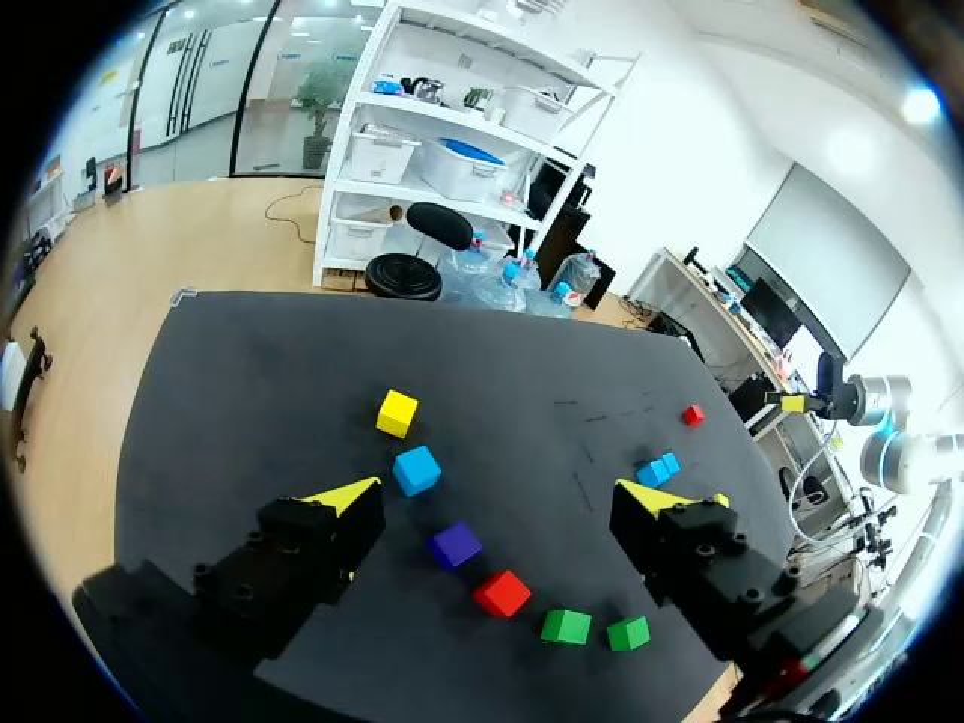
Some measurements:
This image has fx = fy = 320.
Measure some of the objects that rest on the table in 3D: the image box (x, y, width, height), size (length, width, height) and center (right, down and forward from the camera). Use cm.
1. red cube: [473, 571, 59, 47], [3.5, 3.3, 2.7], [1.1, 18.9, 20.7] cm
2. purple cube: [428, 521, 54, 48], [3.1, 2.9, 2.8], [-2.6, 15.0, 22.4] cm
3. blue cube: [393, 446, 48, 51], [3.4, 3.2, 2.9], [-5.9, 9.8, 25.8] cm
4. yellow cube: [375, 390, 44, 48], [3.0, 2.8, 3.0], [-8.3, 5.2, 29.1] cm

